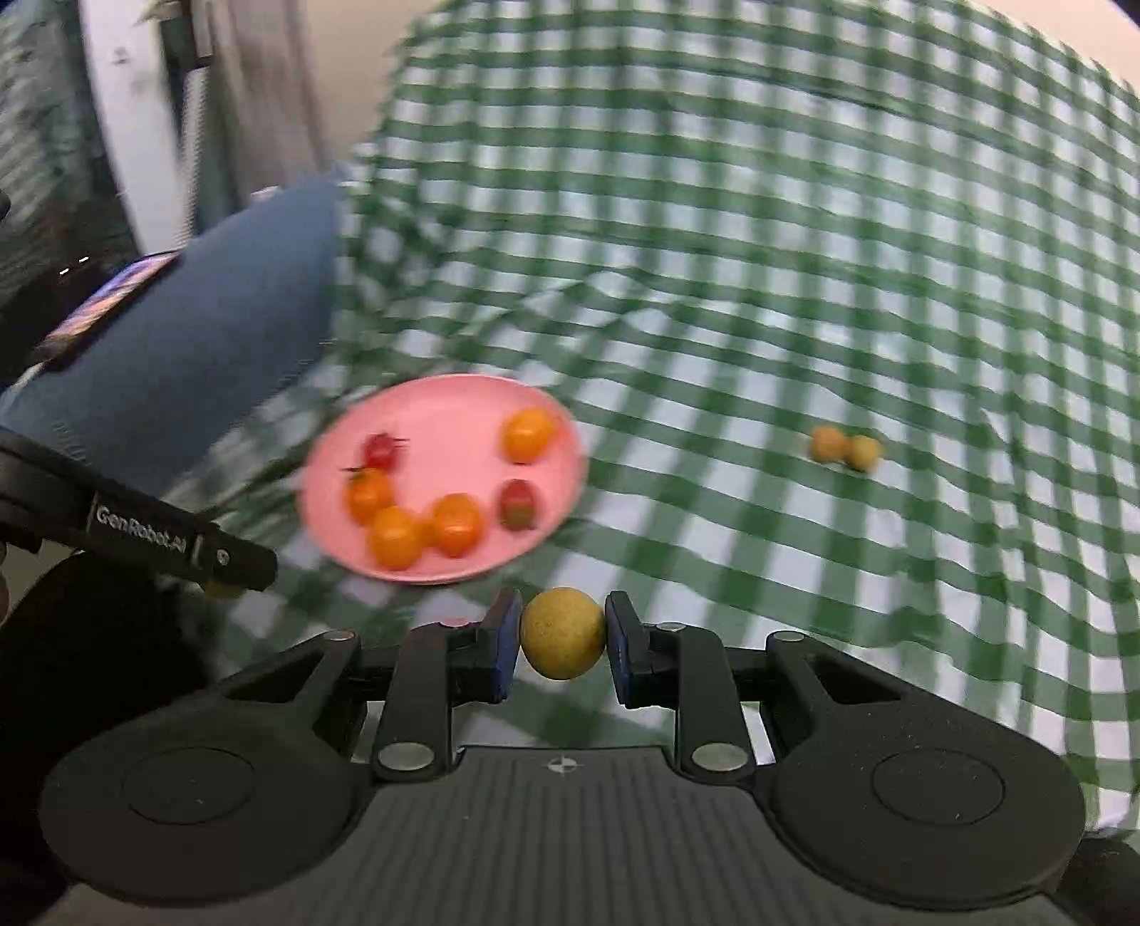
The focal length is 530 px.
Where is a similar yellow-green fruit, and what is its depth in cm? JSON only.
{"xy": [563, 625], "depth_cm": 12.9}
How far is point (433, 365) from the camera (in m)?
0.472
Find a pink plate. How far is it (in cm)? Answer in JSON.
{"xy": [449, 419], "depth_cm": 41.2}
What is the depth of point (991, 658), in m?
0.233
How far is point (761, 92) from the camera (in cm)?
46.2
